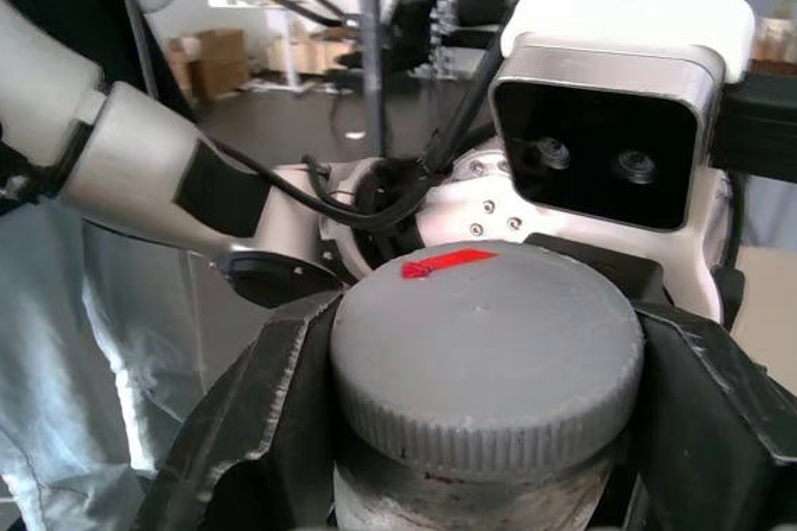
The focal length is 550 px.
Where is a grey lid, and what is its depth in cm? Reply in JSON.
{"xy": [488, 370], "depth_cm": 7.7}
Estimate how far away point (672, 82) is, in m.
0.093
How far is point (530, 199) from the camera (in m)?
0.130
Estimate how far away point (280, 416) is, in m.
0.065
